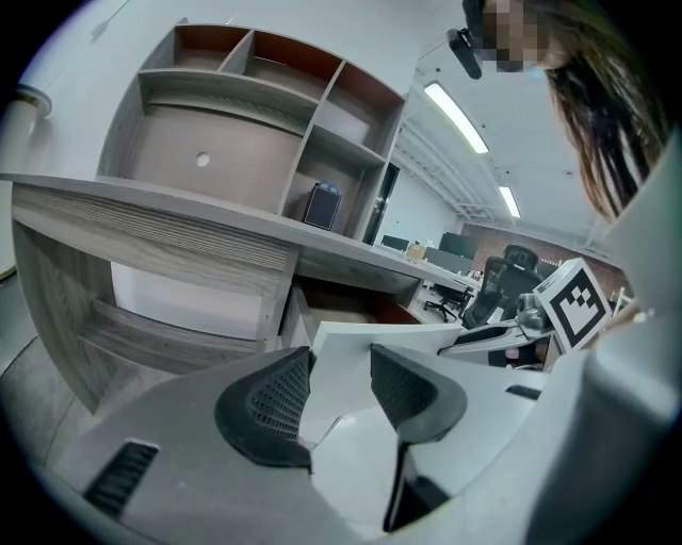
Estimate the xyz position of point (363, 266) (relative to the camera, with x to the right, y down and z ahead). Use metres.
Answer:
(0.033, -0.005, 0.209)

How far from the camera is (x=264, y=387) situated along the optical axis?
0.062 m

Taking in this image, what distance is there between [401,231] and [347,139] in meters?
3.707

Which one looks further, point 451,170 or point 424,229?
point 424,229

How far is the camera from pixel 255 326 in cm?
17.5

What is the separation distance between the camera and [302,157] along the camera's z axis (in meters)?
0.456

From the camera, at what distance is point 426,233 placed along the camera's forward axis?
3.985 m

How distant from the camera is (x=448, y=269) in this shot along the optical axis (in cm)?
200.9

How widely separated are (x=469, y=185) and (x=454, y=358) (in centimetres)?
432.9

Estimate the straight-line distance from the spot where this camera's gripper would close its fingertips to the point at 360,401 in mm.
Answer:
80

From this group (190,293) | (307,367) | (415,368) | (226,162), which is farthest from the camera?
(226,162)

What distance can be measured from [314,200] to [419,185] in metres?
4.112

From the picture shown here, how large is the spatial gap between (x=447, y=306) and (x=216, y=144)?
11.260 feet

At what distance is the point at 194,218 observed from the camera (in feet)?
0.362

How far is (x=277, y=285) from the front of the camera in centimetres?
16.5

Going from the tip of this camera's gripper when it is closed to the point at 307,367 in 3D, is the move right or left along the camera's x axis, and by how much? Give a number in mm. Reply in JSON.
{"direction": "left", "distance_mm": 30}

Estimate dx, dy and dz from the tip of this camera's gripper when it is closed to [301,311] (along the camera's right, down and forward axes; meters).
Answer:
(-0.045, -0.014, 0.041)

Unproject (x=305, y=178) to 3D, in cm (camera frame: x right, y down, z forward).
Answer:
(-11.2, -30.9, 48.7)

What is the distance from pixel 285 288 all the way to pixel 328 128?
43.6 centimetres

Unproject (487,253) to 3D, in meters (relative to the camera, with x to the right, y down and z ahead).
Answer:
(4.240, -0.481, 3.623)

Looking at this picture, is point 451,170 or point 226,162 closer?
point 226,162

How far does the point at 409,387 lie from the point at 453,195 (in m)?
5.045

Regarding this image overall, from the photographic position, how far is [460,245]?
195.6 cm

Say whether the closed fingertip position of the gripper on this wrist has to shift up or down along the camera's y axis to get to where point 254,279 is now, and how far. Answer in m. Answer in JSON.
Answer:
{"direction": "up", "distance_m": 0.044}

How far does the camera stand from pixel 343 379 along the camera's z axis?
0.374ft

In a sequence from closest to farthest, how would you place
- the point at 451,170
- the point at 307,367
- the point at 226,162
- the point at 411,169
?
the point at 307,367, the point at 226,162, the point at 451,170, the point at 411,169

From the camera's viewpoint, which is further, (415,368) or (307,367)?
(307,367)
